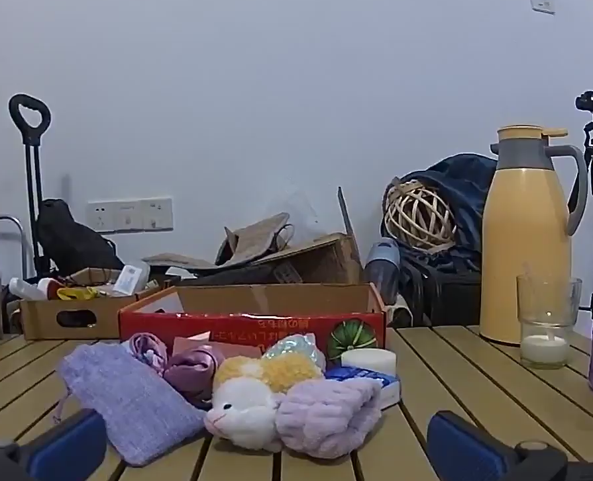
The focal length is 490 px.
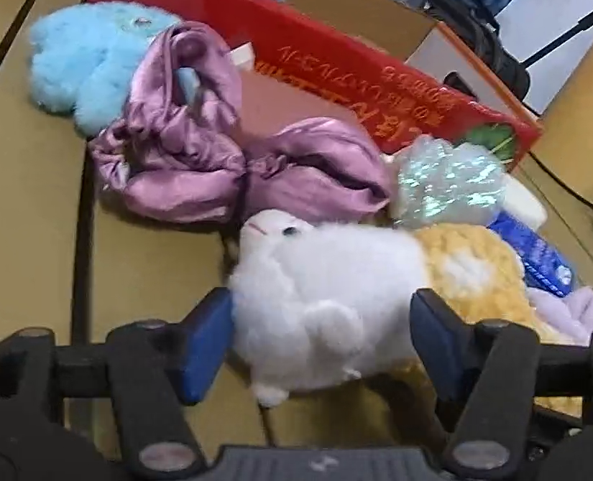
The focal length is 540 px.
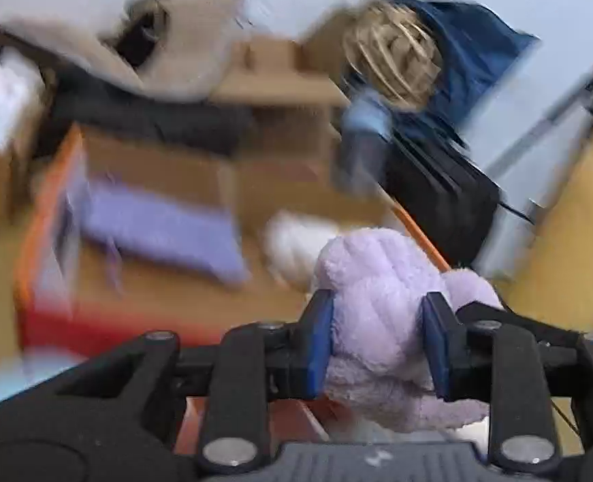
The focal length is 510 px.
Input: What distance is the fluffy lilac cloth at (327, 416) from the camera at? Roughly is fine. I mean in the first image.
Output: About 338 mm
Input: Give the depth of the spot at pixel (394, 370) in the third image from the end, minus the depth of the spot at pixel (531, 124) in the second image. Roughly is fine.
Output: 135 mm
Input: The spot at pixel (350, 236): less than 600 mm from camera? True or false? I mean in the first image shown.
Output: False
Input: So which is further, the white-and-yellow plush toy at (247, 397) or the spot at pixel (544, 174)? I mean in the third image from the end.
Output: The spot at pixel (544, 174)
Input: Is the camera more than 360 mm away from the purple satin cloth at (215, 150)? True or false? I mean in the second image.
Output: False
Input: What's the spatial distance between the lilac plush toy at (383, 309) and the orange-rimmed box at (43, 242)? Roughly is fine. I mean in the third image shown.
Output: About 221 mm
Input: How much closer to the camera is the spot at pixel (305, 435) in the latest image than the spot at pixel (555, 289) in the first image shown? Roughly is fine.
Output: 245 mm
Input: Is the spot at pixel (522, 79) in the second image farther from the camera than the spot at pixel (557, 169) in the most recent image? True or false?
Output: False
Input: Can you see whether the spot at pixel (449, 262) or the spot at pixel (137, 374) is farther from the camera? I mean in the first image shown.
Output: The spot at pixel (449, 262)
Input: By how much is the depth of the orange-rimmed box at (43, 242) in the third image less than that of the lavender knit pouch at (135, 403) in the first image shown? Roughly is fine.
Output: 93 mm
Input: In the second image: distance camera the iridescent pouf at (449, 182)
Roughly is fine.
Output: About 276 mm
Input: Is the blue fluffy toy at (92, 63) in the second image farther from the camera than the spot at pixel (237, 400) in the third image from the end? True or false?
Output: False
